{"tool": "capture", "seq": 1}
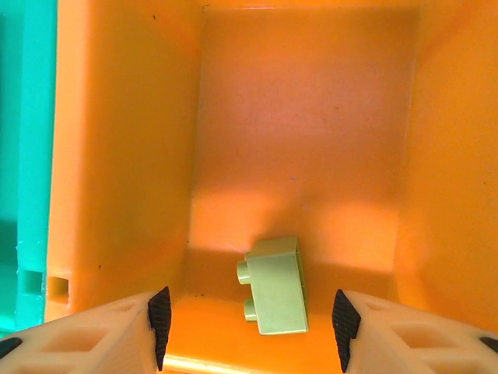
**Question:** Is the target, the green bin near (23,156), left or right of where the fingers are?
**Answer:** From what I can see, left.

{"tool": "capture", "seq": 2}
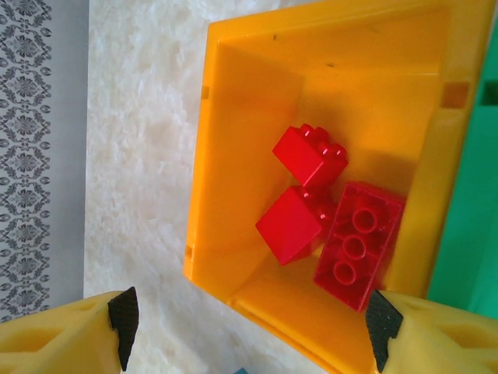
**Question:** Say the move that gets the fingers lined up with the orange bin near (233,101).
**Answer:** Correction is 0.8 cm to the left and 4.3 cm up.

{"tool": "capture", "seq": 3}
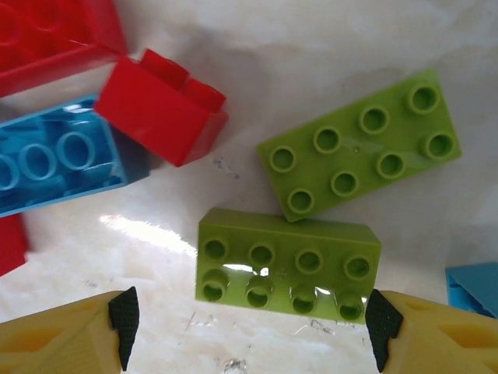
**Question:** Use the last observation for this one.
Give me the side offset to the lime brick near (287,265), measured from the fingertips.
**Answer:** Best guess: 1.3 cm to the right.

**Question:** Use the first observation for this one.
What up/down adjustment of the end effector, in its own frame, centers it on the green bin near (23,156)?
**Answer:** Roughly 4.4 cm up.

